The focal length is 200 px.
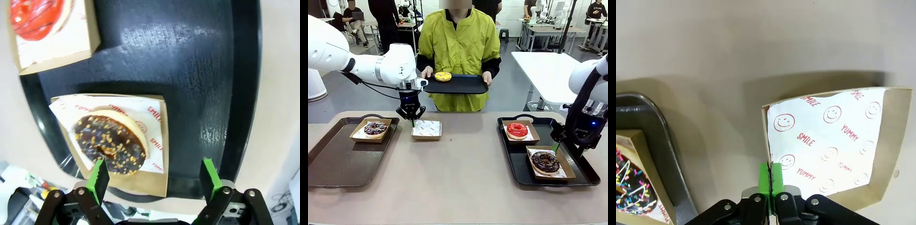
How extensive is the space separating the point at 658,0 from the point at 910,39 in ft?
0.76

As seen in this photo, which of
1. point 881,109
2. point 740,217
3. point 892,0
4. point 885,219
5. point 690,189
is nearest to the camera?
point 740,217

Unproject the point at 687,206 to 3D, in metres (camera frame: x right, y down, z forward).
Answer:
(-0.099, 0.117, 0.212)

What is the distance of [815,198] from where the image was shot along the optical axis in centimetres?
9.7

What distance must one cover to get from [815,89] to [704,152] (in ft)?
0.39

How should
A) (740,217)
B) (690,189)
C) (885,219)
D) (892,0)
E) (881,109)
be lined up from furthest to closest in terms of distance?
1. (885,219)
2. (690,189)
3. (881,109)
4. (892,0)
5. (740,217)

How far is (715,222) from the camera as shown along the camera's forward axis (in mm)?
82

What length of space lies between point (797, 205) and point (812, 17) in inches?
5.19

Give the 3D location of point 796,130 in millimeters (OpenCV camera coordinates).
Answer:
(27, 16, 167)

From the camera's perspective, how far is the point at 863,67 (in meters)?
0.15

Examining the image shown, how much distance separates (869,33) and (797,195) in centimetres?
14.0

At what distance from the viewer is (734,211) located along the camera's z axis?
0.290 feet

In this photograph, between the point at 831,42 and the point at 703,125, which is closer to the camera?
the point at 831,42

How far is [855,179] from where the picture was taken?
0.20 meters

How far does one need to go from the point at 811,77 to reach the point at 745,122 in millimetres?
68

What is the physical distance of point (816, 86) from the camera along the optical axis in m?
0.16

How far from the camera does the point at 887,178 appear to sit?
0.577 ft

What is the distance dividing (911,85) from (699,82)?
0.20 meters

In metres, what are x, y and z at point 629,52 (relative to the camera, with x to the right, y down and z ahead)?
(-0.123, -0.054, 0.140)

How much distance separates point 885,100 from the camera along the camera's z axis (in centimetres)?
16.5

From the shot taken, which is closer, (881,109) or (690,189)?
(881,109)

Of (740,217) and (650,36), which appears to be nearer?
(740,217)

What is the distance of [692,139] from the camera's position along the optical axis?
17.7 centimetres
